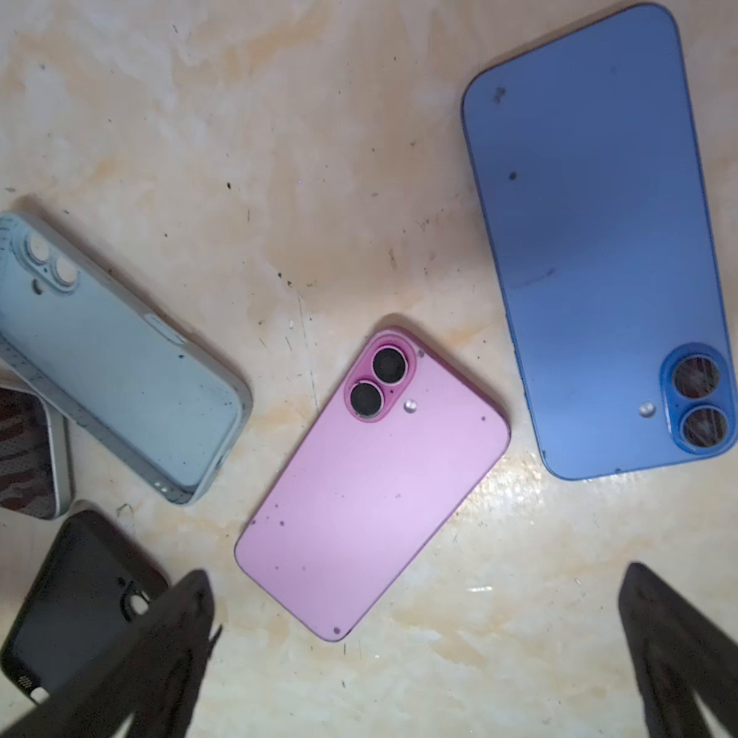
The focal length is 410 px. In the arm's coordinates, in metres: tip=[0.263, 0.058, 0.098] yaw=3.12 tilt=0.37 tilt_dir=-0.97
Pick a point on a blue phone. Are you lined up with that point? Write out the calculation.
Blue phone: at (599, 256)
Spot straight below the gripper: (450, 452)
Error right in the picture: about 0.052 m
Error up in the picture: about 0.075 m
Picture right, in the arm's axes = (cos(yaw), sin(yaw)) = (cos(3.12), sin(3.12)) = (-1.000, 0.022)
Picture up, in the arm's axes = (-sin(yaw), cos(yaw)) = (-0.022, -1.000)
Move = error right * picture right + error up * picture up = 0.052 * (-1.000, 0.022) + 0.075 * (-0.022, -1.000) = (-0.054, -0.074) m
Target = tip + move = (0.263, 0.058) + (-0.054, -0.074) = (0.209, -0.016) m
Length of the move = sqrt((-0.054)^2 + (-0.074)^2) = 0.092 m
Lined up (within 0.02 m)? 0.092 >= 0.02, so no
